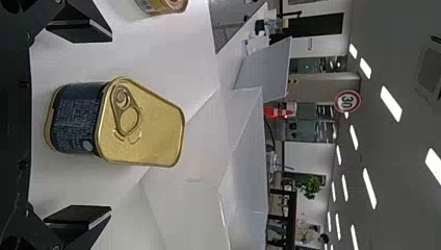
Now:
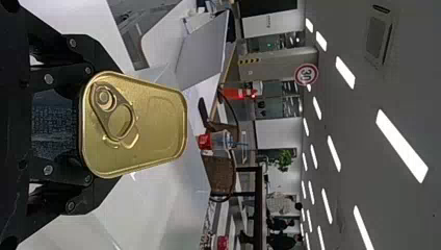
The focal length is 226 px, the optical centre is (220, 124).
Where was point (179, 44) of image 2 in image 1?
[239, 63]
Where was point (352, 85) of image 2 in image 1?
[397, 118]
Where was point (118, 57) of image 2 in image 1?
[212, 78]
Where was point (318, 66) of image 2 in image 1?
[361, 93]
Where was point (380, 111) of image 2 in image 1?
[430, 151]
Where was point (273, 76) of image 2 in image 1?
[309, 99]
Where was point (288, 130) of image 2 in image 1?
[318, 156]
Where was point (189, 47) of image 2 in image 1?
[249, 67]
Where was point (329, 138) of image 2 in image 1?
[365, 170]
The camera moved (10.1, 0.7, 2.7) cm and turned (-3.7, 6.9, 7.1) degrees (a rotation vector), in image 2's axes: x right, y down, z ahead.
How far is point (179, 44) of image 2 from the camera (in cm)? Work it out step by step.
Match in image 1: (239, 63)
Lens distortion: small
Without the rotation = (239, 63) rotated by (3.7, -6.9, -7.1) degrees = (203, 47)
Shift in x = 203 - 179 = 24 px
Pixels from centre = 203 - 220 = -17 px
Depth = (focal length · move right - pixels from centre · move ahead) / shift = (226 · 10.1 - (-17) · 2.7) / 24 = (2282.6 - (-45.9)) / 24 = 2328.5 / 24 = 97.0 cm
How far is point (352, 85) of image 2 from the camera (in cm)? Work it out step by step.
Match in image 1: (397, 118)
Lens distortion: small
Without the rotation = (397, 118) rotated by (3.7, -6.9, -7.1) degrees = (355, 86)
Shift in x = 355 - 352 = 3 px, too small to triangulate
Estimated depth ≈ 470.3 cm
